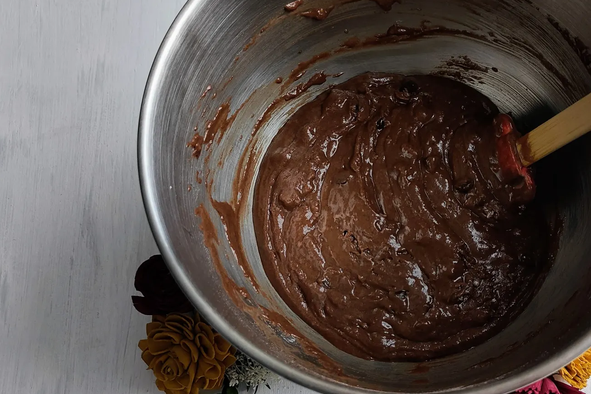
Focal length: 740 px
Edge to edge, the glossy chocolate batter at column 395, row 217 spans 14.4 centimetres.
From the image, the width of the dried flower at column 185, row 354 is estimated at 4.7 centimetres.
